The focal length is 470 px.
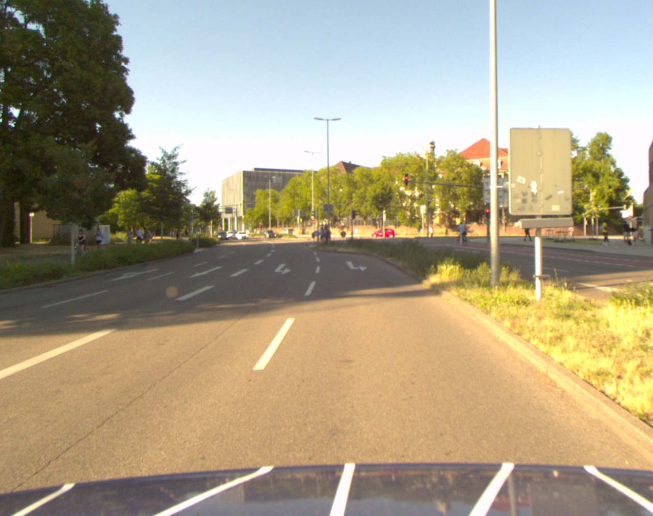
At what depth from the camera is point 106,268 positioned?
2135 centimetres

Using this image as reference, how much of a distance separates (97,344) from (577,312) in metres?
7.95

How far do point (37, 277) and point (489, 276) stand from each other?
47.6 ft

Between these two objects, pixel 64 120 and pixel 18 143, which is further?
pixel 64 120

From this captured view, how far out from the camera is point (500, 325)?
7024 millimetres

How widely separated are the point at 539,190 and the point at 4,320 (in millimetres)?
11170

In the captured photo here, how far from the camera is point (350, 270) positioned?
18575 mm

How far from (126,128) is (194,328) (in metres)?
25.0

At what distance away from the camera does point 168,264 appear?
25.7 meters

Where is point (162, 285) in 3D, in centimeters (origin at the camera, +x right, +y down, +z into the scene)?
(-551, 88, 1618)

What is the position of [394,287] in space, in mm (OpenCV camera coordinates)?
(1894, 801, 12875)

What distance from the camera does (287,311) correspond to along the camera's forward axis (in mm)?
9856

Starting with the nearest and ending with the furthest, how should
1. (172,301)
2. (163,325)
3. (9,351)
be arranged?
(9,351), (163,325), (172,301)

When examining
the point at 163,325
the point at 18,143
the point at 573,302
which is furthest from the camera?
the point at 18,143

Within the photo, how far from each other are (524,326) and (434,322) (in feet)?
5.17

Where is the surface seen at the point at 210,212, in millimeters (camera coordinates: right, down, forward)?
(-11867, -4753, 48758)

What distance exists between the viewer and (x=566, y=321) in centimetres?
739

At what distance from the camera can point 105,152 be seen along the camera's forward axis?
31870 mm

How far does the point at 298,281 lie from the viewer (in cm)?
1554

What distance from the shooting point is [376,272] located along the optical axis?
56.9 feet

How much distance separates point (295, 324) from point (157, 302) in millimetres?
5176

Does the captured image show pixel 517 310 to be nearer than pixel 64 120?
Yes

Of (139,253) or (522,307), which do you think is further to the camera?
(139,253)
